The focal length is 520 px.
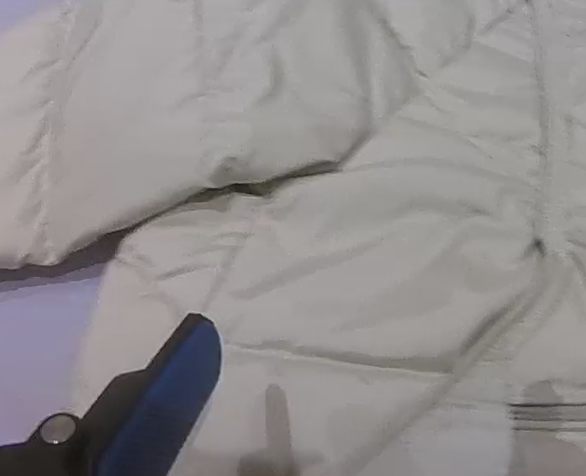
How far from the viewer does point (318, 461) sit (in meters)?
0.140

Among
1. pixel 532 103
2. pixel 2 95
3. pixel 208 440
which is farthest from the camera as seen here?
pixel 2 95

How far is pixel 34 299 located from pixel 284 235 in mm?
124

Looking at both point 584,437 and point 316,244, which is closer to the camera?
point 584,437

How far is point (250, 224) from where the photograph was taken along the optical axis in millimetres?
189

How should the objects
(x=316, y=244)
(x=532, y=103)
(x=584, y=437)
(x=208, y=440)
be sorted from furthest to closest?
(x=532, y=103), (x=316, y=244), (x=208, y=440), (x=584, y=437)

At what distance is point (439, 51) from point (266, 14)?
8.3 cm

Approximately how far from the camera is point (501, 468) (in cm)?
12.5

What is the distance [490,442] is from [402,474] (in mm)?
26

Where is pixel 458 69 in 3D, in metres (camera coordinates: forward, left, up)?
(0.220, -0.074, 0.078)

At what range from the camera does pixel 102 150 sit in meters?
0.207

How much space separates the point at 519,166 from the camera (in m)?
0.190

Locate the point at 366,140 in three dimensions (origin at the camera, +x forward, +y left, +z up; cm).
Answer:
(19.8, -2.9, 3.8)

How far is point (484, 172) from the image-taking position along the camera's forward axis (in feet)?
0.612

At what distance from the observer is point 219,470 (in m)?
0.145

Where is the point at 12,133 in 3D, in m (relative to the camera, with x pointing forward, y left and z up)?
(0.235, 0.148, 0.047)

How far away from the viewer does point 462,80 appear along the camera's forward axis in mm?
215

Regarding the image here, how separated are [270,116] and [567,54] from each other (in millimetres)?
154

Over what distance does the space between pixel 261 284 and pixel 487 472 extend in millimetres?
92

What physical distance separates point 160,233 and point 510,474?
0.143m

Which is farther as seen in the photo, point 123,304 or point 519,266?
point 123,304

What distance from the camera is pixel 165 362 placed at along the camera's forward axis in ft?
0.326

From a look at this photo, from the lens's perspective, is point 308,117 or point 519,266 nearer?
point 519,266
